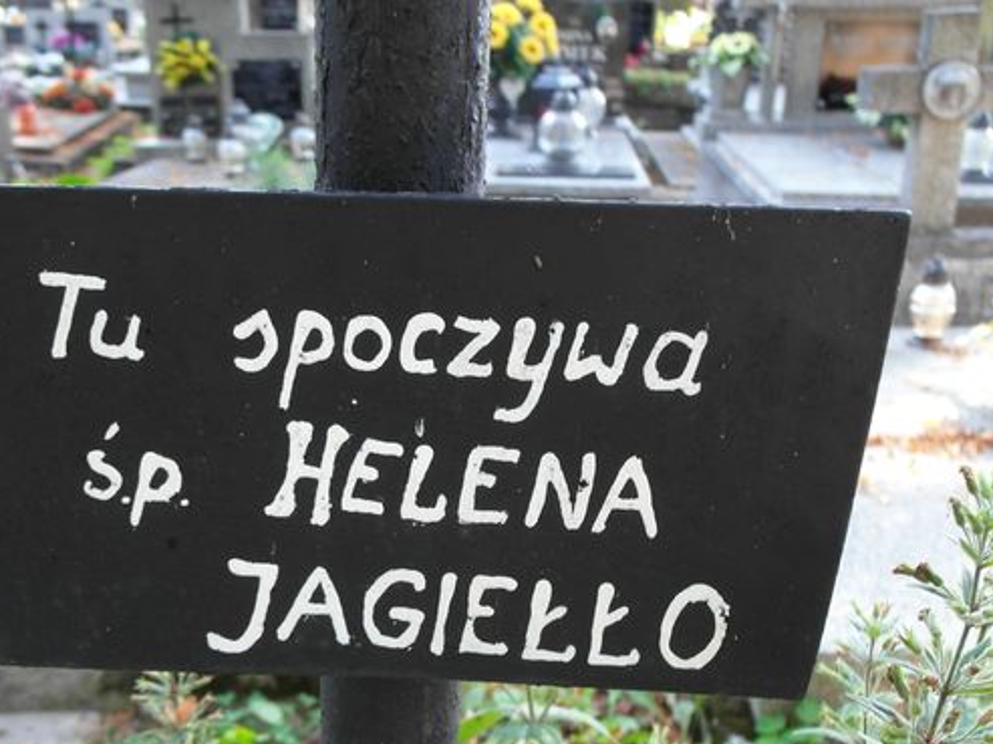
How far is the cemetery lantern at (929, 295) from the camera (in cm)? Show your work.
Endpoints: (933, 257), (933, 344)
Physical size ≈ 26.6 cm
Size in the image = 344 - 257 = 87 px
Focal length ≈ 1120 px
Depth = focal length · physical size / size in the image = 1120 · 26.6 / 87 = 342.4 cm
